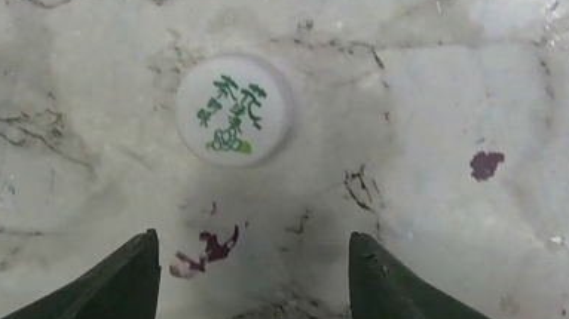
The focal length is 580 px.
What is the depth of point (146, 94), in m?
0.162
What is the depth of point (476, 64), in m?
0.149
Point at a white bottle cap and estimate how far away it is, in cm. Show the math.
Location: (235, 97)
Edge pixels: (177, 111), (293, 111)
Apparent size = 293 - 177 = 116 px
Physical size ≈ 3.2 cm
Depth = focal length · physical size / apparent size = 580 · 3.2 / 116 = 16.0 cm
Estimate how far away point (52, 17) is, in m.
0.159
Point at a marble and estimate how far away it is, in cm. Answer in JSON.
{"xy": [496, 3], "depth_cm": 14.5}
